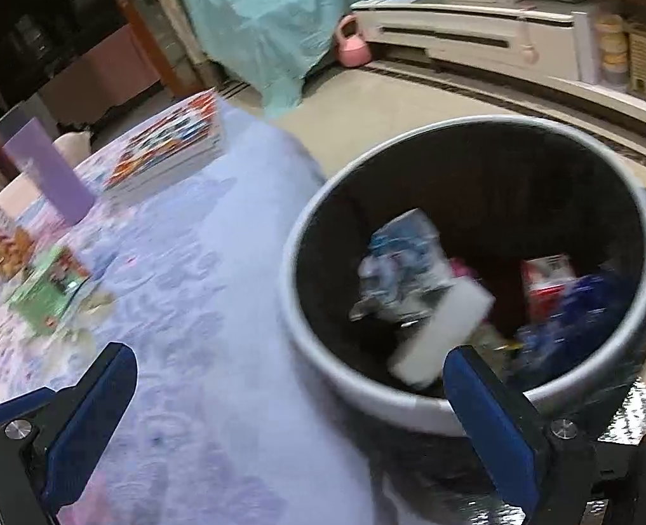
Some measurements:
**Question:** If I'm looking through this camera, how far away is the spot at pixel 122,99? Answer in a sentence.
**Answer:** The depth of the spot at pixel 122,99 is 325.3 centimetres.

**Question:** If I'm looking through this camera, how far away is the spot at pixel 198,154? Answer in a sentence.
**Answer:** The depth of the spot at pixel 198,154 is 41.8 centimetres.

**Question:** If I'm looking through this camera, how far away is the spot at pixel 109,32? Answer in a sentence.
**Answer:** The depth of the spot at pixel 109,32 is 269.8 centimetres.

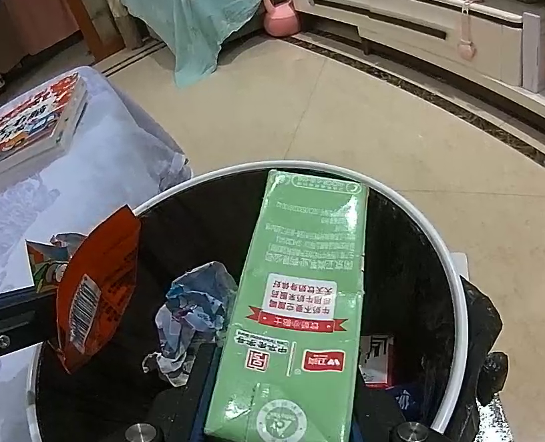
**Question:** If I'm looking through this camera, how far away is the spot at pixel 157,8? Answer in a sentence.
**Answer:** The depth of the spot at pixel 157,8 is 178.0 centimetres.

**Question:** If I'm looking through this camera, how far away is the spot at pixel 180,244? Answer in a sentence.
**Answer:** The depth of the spot at pixel 180,244 is 24.7 centimetres.

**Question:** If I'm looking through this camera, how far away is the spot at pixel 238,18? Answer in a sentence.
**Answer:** The depth of the spot at pixel 238,18 is 168.1 centimetres.

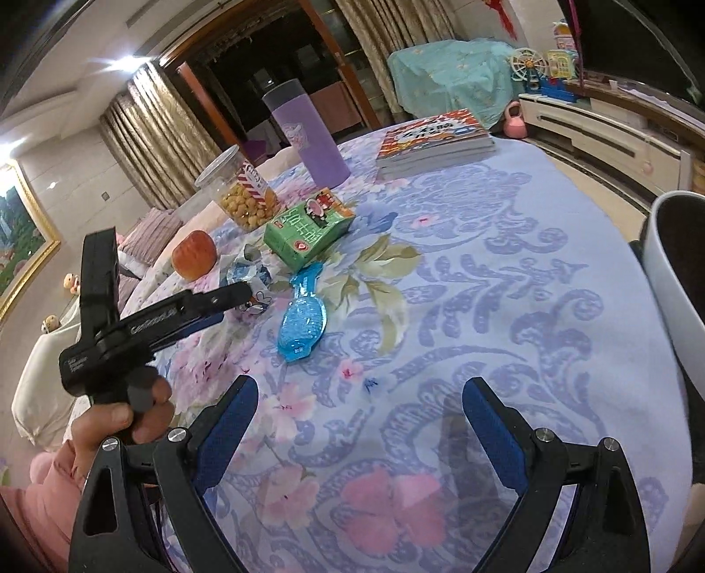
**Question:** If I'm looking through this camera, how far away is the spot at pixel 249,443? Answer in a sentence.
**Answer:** The depth of the spot at pixel 249,443 is 16.1 centimetres.

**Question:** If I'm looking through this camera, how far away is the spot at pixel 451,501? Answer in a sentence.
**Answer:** The depth of the spot at pixel 451,501 is 9.2 centimetres.

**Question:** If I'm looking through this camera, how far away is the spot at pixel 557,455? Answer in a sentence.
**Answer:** The depth of the spot at pixel 557,455 is 5.3 centimetres.

